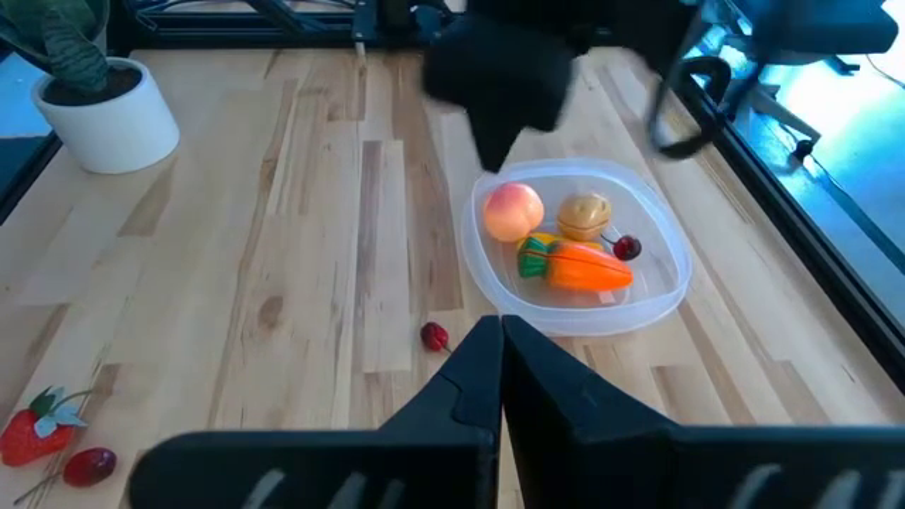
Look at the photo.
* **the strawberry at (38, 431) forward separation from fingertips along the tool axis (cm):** 12.2
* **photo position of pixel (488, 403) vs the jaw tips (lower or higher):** lower
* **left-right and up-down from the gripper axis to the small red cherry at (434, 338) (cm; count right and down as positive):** [-2.8, 11.7]
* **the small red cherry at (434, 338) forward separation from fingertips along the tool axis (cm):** 19.8
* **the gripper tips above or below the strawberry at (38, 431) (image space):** above
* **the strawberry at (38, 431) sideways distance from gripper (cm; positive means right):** -26.2
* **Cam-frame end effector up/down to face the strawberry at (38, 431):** down
